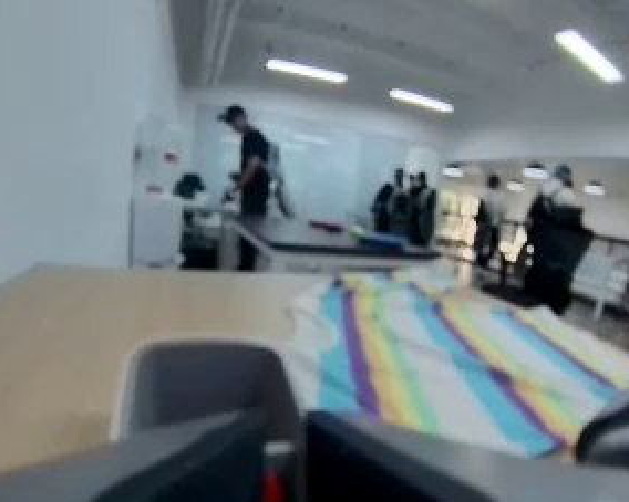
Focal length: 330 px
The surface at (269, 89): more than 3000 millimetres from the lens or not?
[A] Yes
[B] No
[A]
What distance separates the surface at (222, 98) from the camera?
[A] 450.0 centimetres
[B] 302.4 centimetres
[A]
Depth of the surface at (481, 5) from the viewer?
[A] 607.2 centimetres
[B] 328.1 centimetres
[B]
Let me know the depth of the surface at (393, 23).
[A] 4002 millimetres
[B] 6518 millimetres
[A]
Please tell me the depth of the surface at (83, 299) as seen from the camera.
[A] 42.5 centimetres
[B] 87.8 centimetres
[A]
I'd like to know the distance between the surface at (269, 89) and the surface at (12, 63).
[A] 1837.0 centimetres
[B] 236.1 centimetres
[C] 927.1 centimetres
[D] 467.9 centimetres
[D]
